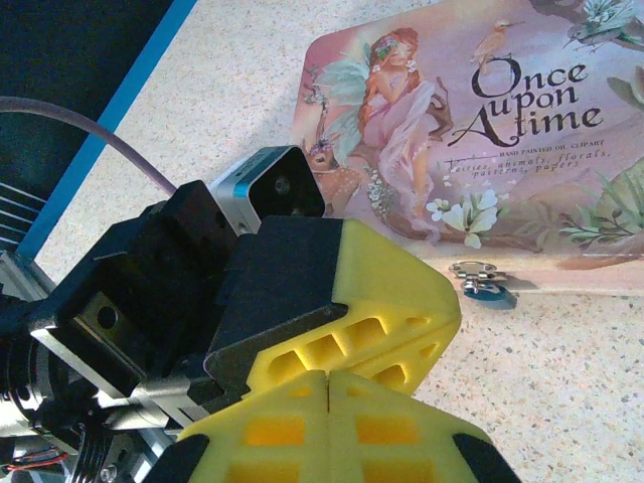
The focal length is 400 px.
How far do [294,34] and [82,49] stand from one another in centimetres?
33.4

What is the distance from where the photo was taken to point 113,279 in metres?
0.109

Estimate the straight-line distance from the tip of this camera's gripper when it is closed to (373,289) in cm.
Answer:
2.8

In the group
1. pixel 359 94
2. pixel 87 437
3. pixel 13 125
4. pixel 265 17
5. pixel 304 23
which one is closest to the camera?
pixel 87 437

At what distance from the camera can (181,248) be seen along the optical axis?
128mm

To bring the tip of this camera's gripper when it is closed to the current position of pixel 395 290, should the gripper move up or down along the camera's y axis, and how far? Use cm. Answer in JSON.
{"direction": "up", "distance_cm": 2.3}

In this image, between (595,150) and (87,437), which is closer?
(87,437)

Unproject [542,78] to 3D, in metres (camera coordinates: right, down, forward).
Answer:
(0.119, -0.090, 0.211)

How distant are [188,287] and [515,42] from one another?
22.5cm

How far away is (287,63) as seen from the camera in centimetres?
43.6

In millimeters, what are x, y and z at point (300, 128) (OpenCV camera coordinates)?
(-16, -82, 276)

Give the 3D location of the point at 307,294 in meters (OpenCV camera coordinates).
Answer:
(-0.004, 0.013, 0.103)

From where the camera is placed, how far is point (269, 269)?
117mm

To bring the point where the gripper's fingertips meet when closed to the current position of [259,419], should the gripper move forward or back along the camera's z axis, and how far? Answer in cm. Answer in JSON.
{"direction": "back", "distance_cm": 2.2}

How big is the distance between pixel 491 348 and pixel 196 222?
0.211 meters

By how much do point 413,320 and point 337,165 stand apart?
0.162 meters

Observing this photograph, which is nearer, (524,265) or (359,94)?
(524,265)

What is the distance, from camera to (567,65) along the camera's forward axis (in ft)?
0.681

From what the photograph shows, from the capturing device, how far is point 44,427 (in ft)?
0.463

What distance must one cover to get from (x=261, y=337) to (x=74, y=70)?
639 mm

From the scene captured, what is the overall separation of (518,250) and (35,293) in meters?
0.568

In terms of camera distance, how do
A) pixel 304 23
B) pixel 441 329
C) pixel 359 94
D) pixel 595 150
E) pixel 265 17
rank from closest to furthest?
pixel 441 329
pixel 595 150
pixel 359 94
pixel 304 23
pixel 265 17

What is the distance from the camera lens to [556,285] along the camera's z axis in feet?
0.762

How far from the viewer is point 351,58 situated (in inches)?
10.87

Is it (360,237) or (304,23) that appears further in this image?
(304,23)

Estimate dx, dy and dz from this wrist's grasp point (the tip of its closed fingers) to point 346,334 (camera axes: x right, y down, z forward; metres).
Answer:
(0.005, -0.011, 0.010)

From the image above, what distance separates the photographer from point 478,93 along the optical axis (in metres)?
0.225
